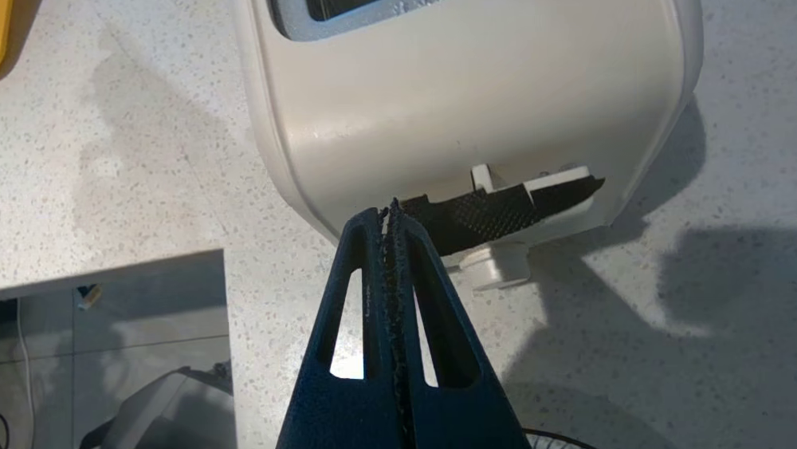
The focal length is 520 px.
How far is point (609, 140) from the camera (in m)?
0.150
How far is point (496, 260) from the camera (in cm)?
23.0
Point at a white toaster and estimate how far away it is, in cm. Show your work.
Position in the image: (449, 81)
Edges: (253, 126), (672, 126)
Size in pixels = 672 - 253 = 419 px
Physical size: about 12.3 cm
Distance = focal length * physical size / size in pixels = 520 * 12.3 / 419 = 15.3 cm
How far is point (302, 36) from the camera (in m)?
0.156
